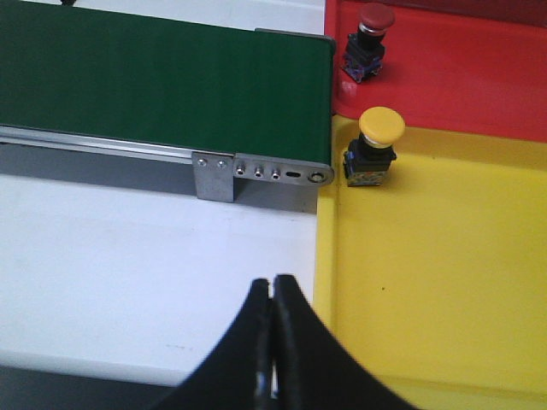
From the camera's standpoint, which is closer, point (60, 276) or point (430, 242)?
point (60, 276)

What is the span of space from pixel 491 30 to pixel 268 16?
0.935 ft

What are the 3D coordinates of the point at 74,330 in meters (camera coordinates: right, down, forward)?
(-0.146, 0.100, 0.315)

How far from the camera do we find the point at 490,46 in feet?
1.724

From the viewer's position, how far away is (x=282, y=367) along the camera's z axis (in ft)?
0.285

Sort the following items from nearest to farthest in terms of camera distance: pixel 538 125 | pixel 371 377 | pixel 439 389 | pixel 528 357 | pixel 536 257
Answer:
1. pixel 371 377
2. pixel 439 389
3. pixel 528 357
4. pixel 536 257
5. pixel 538 125

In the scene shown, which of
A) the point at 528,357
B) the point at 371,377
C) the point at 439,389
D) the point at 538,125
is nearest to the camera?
the point at 371,377

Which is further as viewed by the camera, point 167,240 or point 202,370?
point 167,240

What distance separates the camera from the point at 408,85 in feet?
1.577

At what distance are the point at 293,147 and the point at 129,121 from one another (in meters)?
0.133

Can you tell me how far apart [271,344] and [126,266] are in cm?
28.6

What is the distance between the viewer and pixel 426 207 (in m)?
0.394

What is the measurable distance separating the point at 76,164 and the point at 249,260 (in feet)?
0.620

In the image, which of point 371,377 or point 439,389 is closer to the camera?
point 371,377

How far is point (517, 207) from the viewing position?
15.79 inches

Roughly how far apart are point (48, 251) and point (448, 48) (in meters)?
0.490

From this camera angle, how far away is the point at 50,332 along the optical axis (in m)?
0.314

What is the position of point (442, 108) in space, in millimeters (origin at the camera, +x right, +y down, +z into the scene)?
(188, -95, 464)

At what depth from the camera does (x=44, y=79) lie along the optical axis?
0.353m

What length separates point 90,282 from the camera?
33.6 cm

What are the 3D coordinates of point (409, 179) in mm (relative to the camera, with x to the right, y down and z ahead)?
(135, -15, 410)

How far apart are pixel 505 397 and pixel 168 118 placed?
0.329m

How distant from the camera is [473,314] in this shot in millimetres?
341
